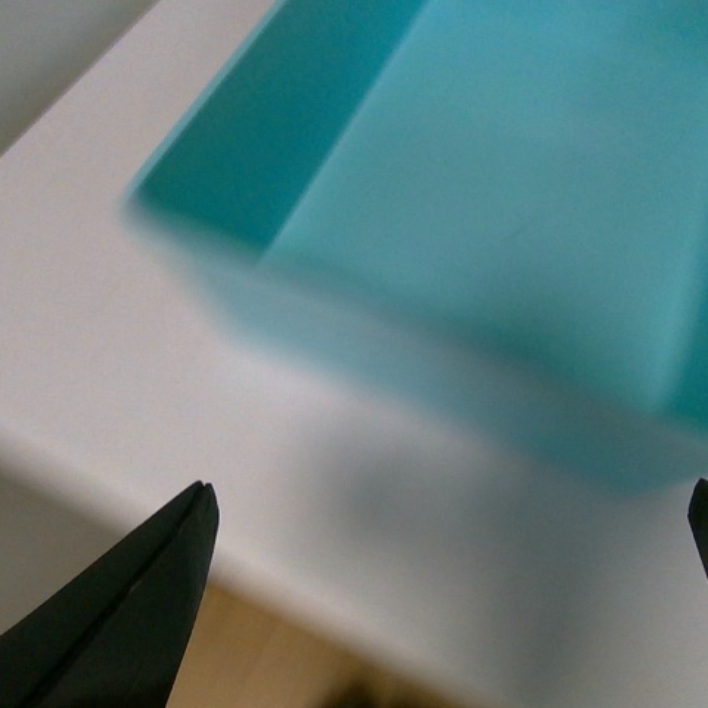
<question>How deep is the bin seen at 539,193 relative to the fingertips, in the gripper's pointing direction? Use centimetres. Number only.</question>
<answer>25.8</answer>
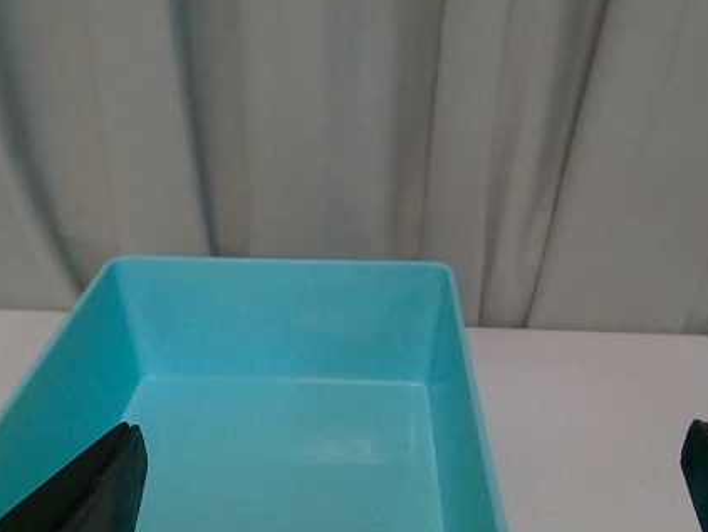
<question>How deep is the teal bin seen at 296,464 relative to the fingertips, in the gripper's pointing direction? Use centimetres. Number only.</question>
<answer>24.6</answer>
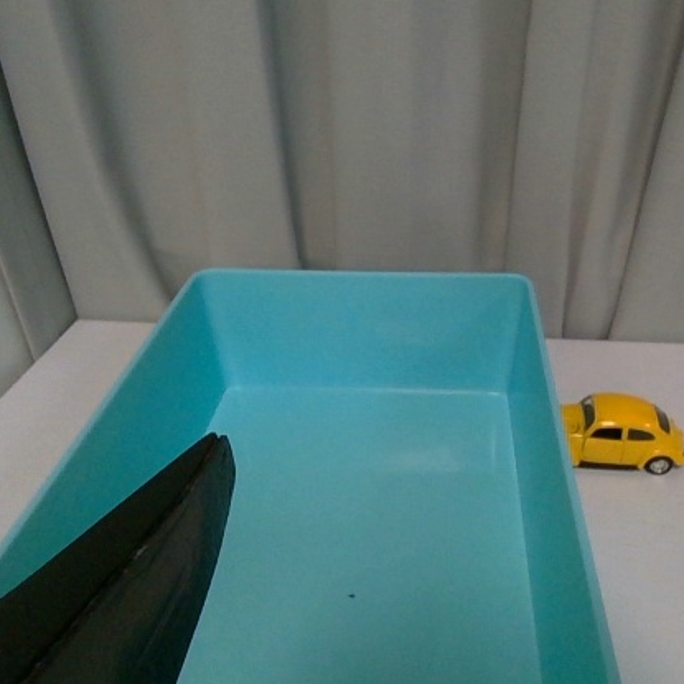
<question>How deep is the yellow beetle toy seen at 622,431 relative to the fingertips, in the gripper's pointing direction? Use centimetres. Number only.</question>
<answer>25.6</answer>
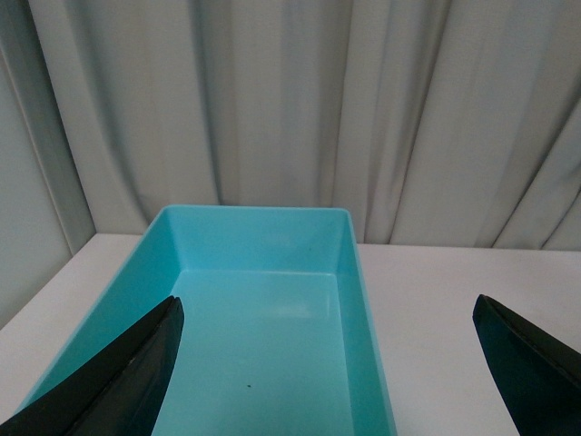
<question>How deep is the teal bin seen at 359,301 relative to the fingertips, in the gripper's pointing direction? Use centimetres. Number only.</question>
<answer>17.5</answer>
